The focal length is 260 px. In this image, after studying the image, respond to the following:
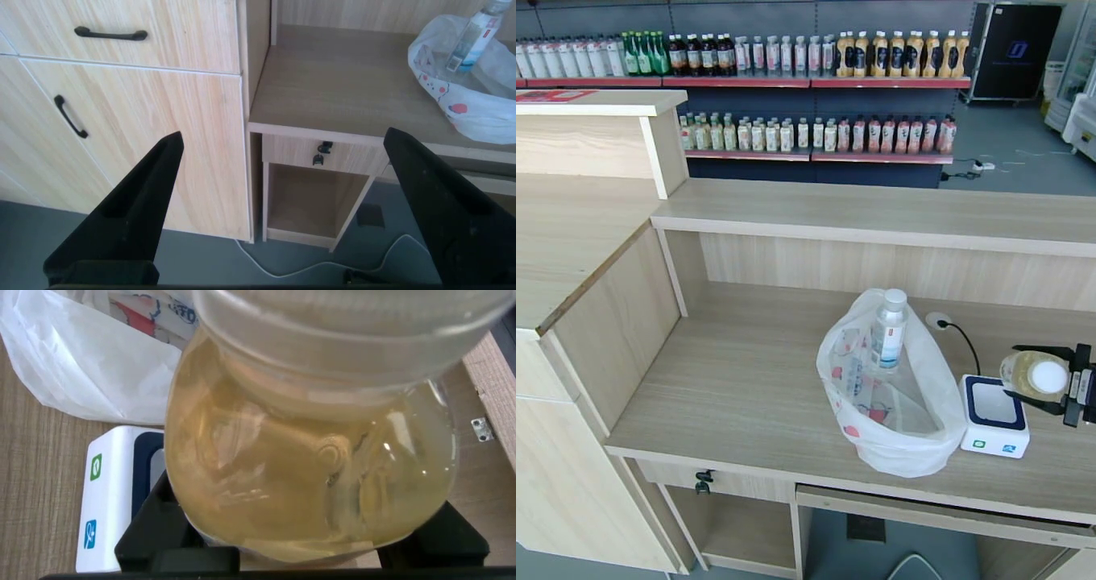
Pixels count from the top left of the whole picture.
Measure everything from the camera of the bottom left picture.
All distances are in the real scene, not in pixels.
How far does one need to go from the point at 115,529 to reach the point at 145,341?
0.128 metres

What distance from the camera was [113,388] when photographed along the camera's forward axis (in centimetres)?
17.0

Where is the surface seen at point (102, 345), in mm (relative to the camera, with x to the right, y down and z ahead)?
(-98, -56, 162)

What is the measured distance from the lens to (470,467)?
338 millimetres

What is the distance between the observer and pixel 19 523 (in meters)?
0.173

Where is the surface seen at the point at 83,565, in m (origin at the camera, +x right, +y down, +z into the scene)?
(-0.118, 0.089, 0.174)

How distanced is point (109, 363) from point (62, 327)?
1.18 inches

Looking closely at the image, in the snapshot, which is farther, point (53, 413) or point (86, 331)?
point (53, 413)

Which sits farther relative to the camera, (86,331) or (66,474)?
(66,474)

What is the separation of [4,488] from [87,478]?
4.7cm

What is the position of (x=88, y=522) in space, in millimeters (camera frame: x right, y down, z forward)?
(-119, 62, 181)

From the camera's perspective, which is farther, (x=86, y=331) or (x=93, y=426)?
(x=93, y=426)

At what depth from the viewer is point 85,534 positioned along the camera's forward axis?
0.181 meters

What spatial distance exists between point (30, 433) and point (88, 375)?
7.7 cm

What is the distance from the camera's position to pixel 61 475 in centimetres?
19.6

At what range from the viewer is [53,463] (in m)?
0.195

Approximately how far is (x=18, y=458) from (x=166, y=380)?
117mm

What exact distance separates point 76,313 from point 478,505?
44.5 cm

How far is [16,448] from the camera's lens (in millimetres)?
183

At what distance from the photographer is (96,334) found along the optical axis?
158mm

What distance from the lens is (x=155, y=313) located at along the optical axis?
0.992 feet
